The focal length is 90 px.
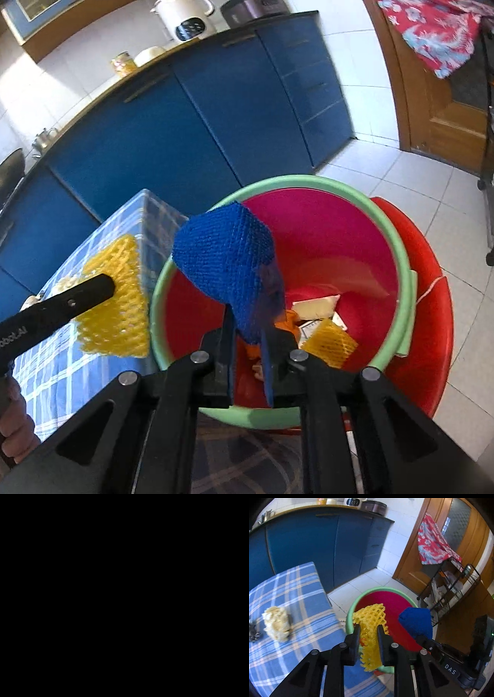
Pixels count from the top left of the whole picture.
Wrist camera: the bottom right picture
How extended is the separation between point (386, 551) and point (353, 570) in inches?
21.88

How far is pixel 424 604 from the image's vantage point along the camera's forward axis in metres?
0.953

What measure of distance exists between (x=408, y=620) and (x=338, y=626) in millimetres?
127

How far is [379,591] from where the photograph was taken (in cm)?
29.0

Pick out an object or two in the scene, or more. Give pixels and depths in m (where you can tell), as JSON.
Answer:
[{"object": "worktop", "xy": [295, 590], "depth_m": 0.190}, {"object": "yellow foam net", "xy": [369, 619]}]

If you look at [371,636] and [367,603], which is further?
[367,603]

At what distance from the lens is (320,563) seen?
0.579m

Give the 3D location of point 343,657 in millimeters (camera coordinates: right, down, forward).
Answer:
(-21, 45, 67)

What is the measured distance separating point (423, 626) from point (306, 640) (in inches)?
8.31

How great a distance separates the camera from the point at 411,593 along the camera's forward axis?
4.009 ft

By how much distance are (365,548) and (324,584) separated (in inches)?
21.72

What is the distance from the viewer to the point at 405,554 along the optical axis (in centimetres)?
100.6

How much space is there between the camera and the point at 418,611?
0.153 m

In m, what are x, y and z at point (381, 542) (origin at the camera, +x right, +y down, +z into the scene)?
(0.157, -0.764, 1.024)

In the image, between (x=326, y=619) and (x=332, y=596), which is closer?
(x=326, y=619)

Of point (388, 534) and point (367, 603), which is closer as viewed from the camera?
point (367, 603)

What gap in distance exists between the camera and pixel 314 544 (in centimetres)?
43.4

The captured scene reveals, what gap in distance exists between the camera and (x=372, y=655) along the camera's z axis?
105 millimetres
